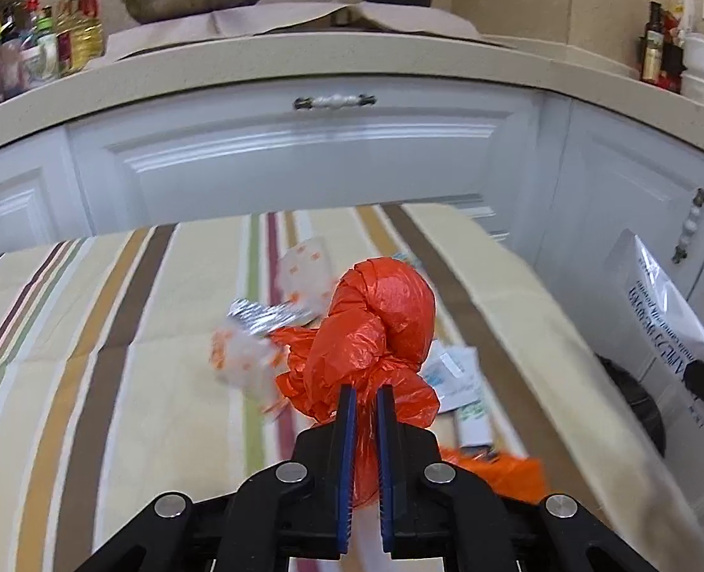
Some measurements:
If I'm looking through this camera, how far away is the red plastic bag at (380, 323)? Approximately 5.1 inches.
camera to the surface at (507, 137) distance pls Approximately 25.3 inches.
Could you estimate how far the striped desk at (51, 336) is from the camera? Approximately 10.9 inches.
